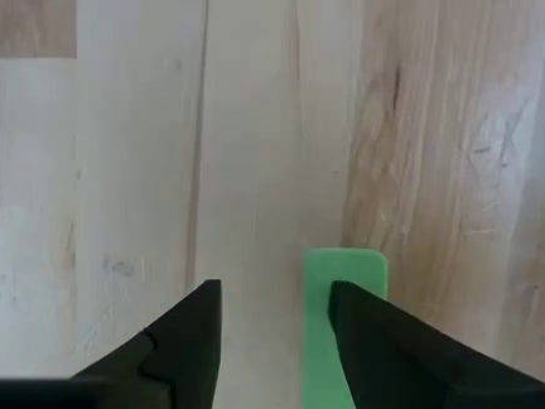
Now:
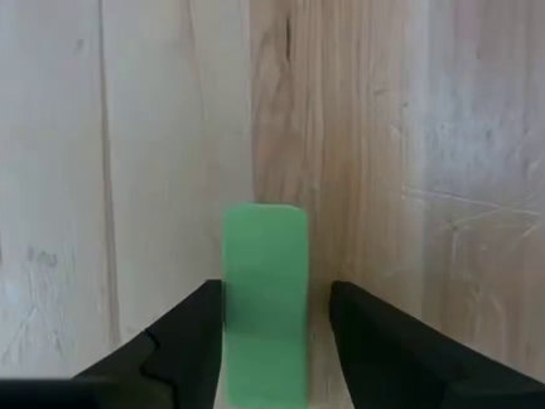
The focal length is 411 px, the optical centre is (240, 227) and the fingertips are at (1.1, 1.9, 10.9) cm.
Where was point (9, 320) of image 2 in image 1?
[78, 321]
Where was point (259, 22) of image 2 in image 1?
[368, 67]
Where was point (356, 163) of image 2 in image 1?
[447, 214]
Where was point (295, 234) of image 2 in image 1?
[375, 276]
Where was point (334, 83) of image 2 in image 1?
[437, 136]
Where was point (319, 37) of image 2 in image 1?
[429, 88]
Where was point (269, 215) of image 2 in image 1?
[349, 258]
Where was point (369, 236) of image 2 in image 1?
[450, 286]
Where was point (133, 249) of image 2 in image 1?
[213, 271]
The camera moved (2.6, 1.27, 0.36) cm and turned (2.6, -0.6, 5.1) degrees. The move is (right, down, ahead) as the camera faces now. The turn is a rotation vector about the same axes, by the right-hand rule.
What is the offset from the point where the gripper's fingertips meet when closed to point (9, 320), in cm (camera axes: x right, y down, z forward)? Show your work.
Match in image 1: (78, 321)
Lens distortion: small
Without the rotation = (78, 321) rotated by (-2.6, 0.6, -5.1) degrees = (91, 354)
Parallax in x = 91 - 9 = 82 px
Pixels from centre = 91 - 240 = -149 px
Depth = (focal length * move right - pixels from centre * move ahead) / parallax = (411 * 2.6 - (-149) * 0.36) / 82 = (1068.6 - (-53.64)) / 82 = 1122.24 / 82 = 13.7 cm
Right of the camera = (x - centre x) * depth / focal length = (9 - 240) * 13.7 / 411 = -7.7 cm
Down from the camera = (y - centre y) * depth / focal length = (320 - 227) * 13.7 / 411 = 3.1 cm
From the fingertips = (right, down, depth) - fingertips = (-7.7, 3.1, 13.7) - (1.1, 1.9, 10.9) = (-8.8, 1.2, 2.8) cm
Is that point where the fingertips would close? no
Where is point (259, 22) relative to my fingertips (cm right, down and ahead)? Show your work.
Match in image 1: (368, 67)
Lens distortion: small
Without the rotation = (368, 67) rotated by (-2.6, 0.6, -5.1) degrees = (357, 77)
Parallax in x = 357 - 259 = 98 px
Pixels from centre = 357 - 240 = 117 px
Depth = (focal length * move right - pixels from centre * move ahead) / parallax = (411 * 2.6 - 117 * 0.36) / 98 = (1068.6 - 42.12) / 98 = 1026.48 / 98 = 10.5 cm
Right of the camera = (x - centre x) * depth / focal length = (259 - 240) * 10.5 / 411 = 0.5 cm
Down from the camera = (y - centre y) * depth / focal length = (22 - 227) * 10.5 / 411 = -5.2 cm
From the fingertips = (right, down, depth) - fingertips = (0.5, -5.2, 10.5) - (1.1, 1.9, 10.9) = (-0.6, -7.1, -0.4) cm
Is that point where the fingertips would close? no
